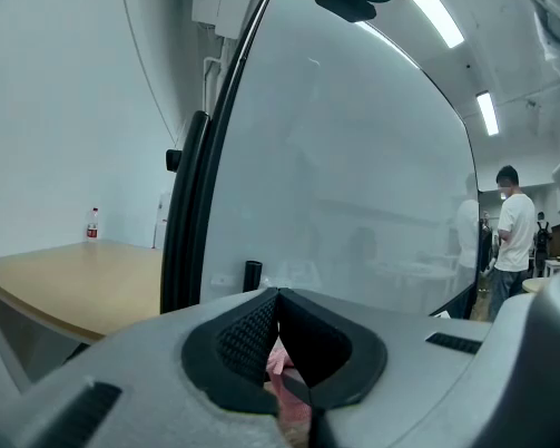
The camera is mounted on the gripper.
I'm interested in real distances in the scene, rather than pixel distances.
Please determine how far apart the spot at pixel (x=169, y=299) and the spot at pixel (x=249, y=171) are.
Around 15.7 centimeters

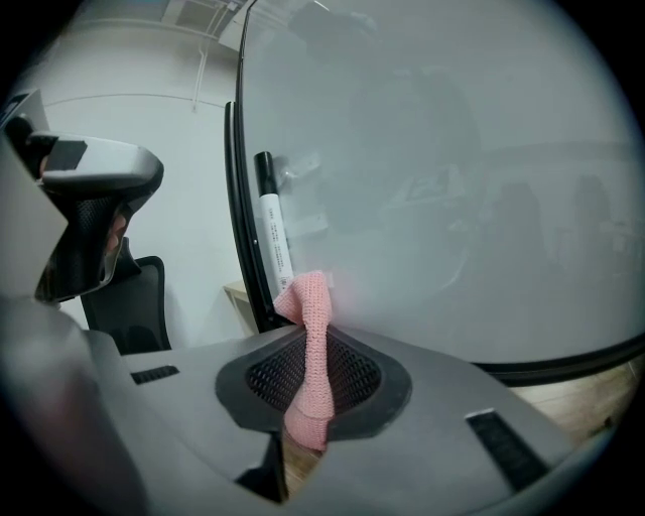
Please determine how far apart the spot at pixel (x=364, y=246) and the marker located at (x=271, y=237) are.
Around 7.9 centimeters

